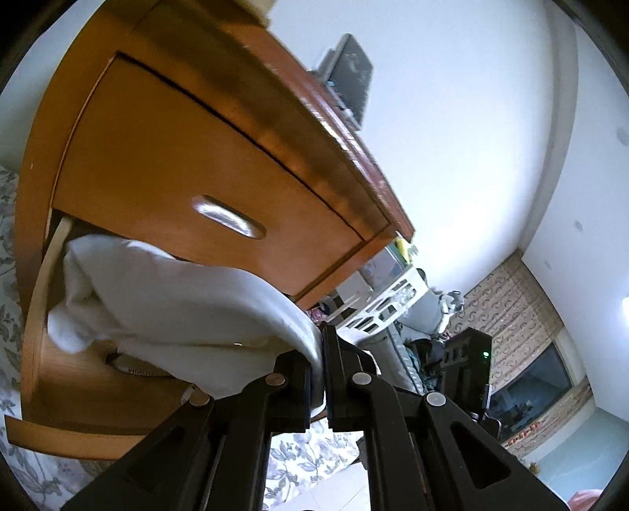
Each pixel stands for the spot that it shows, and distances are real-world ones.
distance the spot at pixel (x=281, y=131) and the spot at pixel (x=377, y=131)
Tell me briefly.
About 57.2 centimetres apart.
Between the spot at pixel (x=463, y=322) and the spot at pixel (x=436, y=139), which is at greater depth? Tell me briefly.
It's the spot at pixel (x=463, y=322).
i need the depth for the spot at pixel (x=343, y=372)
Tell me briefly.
It's roughly 8.2 centimetres from the lens.
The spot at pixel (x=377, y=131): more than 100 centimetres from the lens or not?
No.
